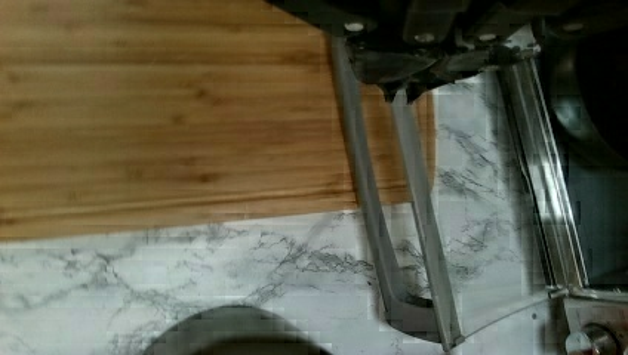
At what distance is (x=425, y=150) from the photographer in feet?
1.427

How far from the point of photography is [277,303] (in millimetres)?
393

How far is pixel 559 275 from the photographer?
1.440ft

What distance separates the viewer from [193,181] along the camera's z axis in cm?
37.2

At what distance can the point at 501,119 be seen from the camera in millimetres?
492

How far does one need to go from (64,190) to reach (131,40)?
5.12 inches

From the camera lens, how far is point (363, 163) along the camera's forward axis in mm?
401

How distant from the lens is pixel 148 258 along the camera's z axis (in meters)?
0.368

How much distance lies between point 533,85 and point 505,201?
12.1 centimetres

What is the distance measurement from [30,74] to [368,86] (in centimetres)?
27.6

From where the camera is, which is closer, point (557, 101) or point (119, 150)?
point (119, 150)

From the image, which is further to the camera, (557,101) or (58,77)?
(557,101)

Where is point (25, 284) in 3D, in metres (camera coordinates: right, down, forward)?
(-0.220, 0.084, 0.341)

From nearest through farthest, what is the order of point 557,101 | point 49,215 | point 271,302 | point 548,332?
point 49,215
point 271,302
point 557,101
point 548,332

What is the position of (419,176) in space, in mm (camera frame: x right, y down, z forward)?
(79, 3, 365)

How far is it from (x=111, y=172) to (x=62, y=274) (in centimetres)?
8.5

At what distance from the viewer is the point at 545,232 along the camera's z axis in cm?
45.0

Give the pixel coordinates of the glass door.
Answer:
(482, 222)
